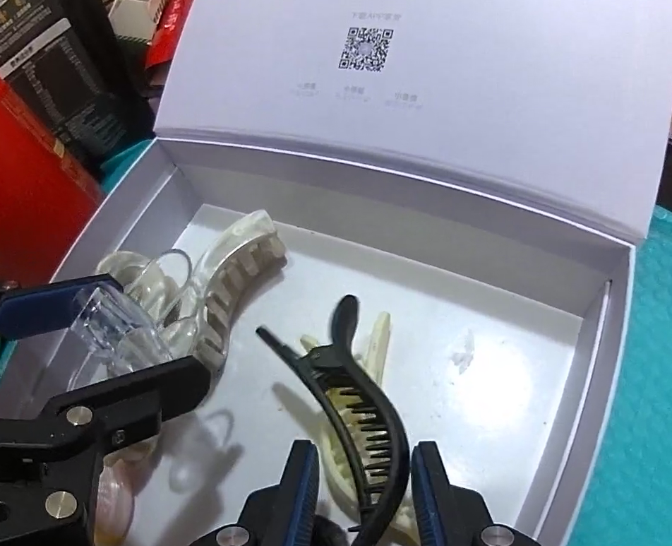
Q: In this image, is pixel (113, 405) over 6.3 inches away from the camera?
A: no
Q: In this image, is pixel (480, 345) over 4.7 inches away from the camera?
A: yes
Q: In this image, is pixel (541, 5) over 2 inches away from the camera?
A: yes
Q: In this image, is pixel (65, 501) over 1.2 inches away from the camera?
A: yes
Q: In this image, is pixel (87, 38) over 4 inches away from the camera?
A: yes
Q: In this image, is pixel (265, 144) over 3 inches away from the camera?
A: yes
